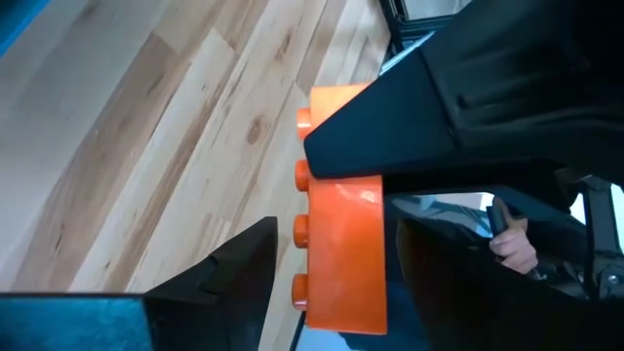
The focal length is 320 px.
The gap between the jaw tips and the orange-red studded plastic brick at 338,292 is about 0.02 m.
